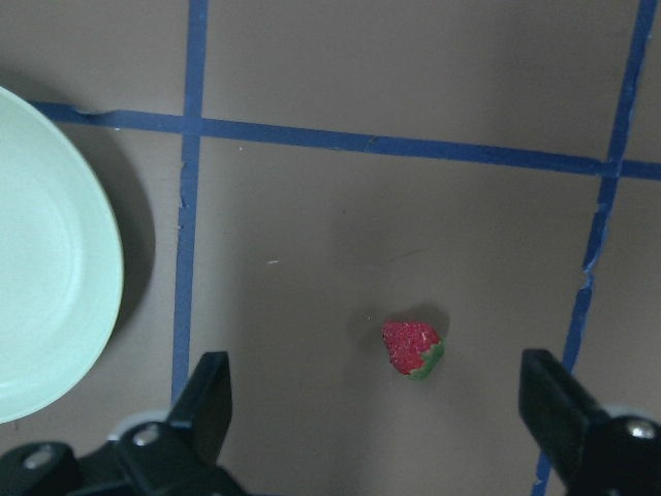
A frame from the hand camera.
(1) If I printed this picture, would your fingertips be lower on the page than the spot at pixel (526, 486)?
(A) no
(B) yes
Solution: A
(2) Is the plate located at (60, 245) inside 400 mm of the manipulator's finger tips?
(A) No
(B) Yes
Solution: B
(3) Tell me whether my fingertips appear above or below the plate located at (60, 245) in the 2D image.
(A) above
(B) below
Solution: B
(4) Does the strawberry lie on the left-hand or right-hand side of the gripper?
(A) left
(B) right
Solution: B
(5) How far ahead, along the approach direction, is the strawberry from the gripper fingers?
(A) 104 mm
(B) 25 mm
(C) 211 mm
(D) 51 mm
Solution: A
